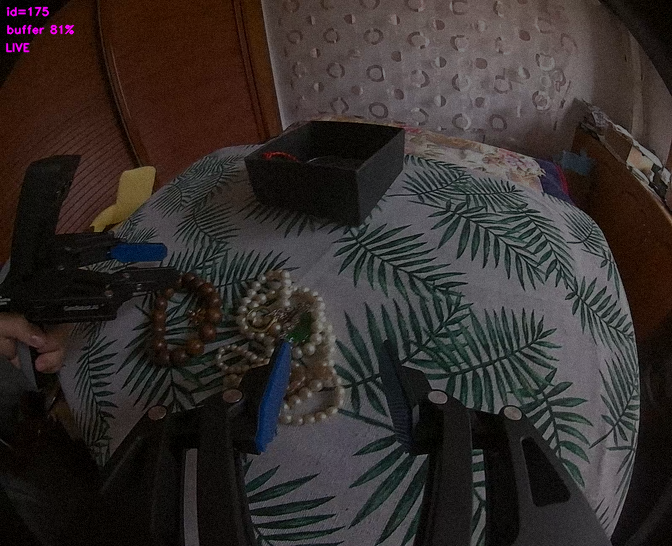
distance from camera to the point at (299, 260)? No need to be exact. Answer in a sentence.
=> The camera is 0.21 meters from the point at (299, 260).
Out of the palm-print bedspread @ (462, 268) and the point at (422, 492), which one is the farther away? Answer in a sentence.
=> I'd go with the palm-print bedspread @ (462, 268).
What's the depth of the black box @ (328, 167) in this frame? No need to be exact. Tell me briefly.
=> Depth: 0.19 meters.
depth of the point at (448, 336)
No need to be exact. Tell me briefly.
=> Around 0.15 meters.
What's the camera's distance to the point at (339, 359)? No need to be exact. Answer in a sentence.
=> The depth is 0.15 meters.
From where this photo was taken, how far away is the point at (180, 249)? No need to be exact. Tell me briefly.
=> Close to 0.24 meters.
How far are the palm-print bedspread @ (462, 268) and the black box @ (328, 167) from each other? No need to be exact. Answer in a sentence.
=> They're about 0.13 meters apart.
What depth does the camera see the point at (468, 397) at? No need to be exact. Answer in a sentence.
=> The depth is 0.13 meters.
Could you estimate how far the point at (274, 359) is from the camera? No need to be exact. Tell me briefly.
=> Depth: 0.10 meters.
